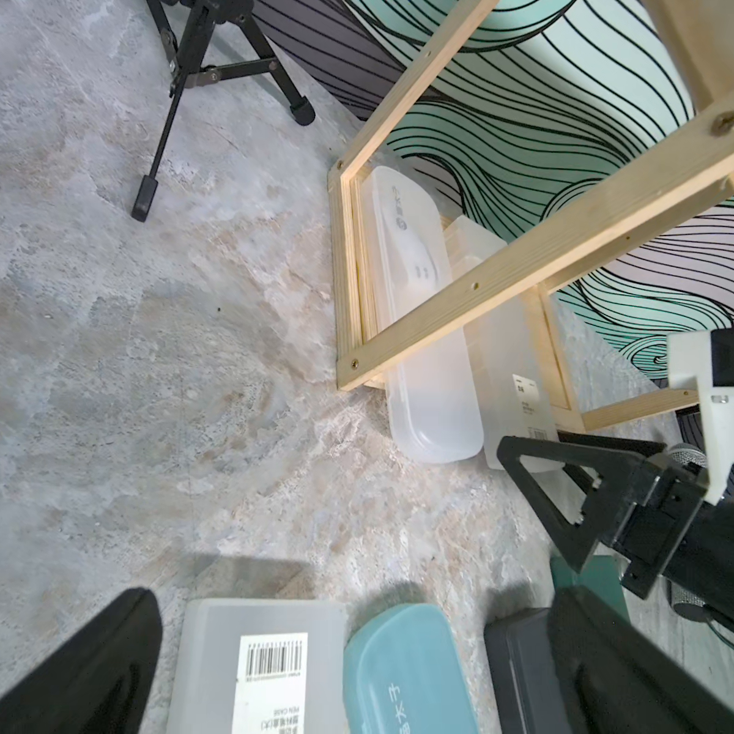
how far is the black stand at <181, 57> off the gripper line vertically in the hand cam 13 cm up.
I need to center on the black stand at <181, 57>. Shift left or right? Left.
Along the gripper's forward direction, how far do the fingertips have left to the black stand at <181, 57>? 23 cm.
